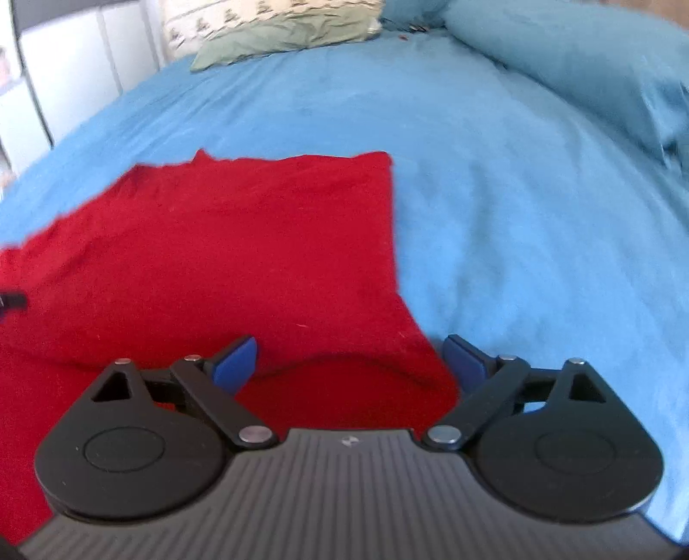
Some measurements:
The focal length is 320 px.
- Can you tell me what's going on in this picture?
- A robotic gripper is positioned in front of a piece of red fabric spread out on a bed with a blue sheet and some pillows.
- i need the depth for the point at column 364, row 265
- It's 17.2 cm away.
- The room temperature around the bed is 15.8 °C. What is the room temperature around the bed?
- 15.8 °C
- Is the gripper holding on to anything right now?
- No, its fingers are open and nothing is gripped between them.
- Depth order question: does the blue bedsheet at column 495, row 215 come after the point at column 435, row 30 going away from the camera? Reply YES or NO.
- NO
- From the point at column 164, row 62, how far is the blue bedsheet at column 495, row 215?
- Straight line: 179.4 cm.
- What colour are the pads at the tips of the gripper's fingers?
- Dark blue
